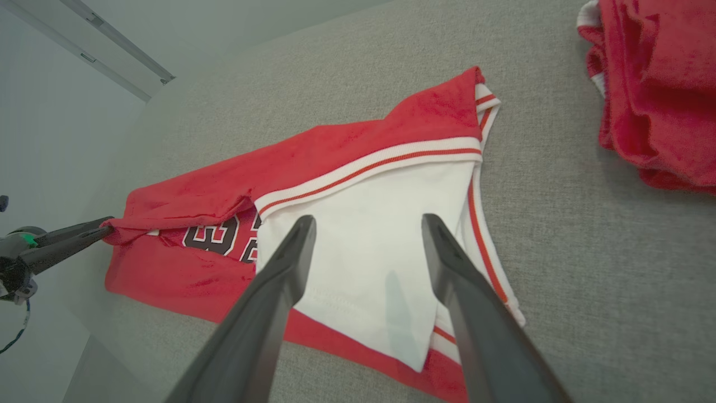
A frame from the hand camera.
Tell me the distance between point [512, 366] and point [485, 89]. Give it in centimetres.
17.6 cm
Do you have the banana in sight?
no
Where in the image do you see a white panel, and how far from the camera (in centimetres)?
[380, 224], 18.9 cm
